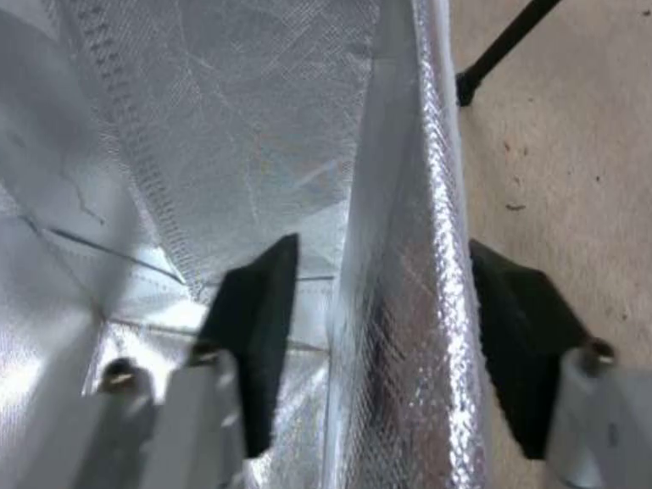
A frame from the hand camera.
Depth of pixel column 629, row 168 from the viewer? Roughly is fine. Say it as you would aloud.
forty-one centimetres
Compared with pixel column 573, row 75, is pixel column 593, row 224 closer to the camera?
yes
Please determine how far apart pixel column 579, row 192 and pixel column 573, row 75 are. Roughly is fine. Say it as you would aloud.
thirteen centimetres
How far back is pixel column 579, row 192 relative to pixel column 516, row 487, as seen by the camera? Roughly is fine. Say it as you would aloud.
ten centimetres
depth from camera for pixel column 503, row 97
Roughly is fine. Say it as you would aloud.
forty-four centimetres
Along the viewing direction, how far away is pixel column 644, row 183? Roughly is fine. Say it as you would aloud.
forty centimetres
Estimate the true distance between pixel column 644, row 183 and pixel column 629, row 168. Roughly is fine. Say it as you would aloud.
two centimetres
